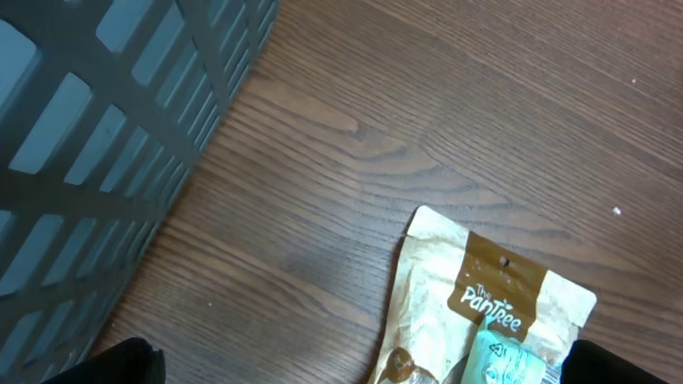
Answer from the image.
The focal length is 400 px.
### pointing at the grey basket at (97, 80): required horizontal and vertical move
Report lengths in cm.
7.1 centimeters left; 5.9 centimeters up.

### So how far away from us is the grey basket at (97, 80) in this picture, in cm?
~11.2 centimeters.

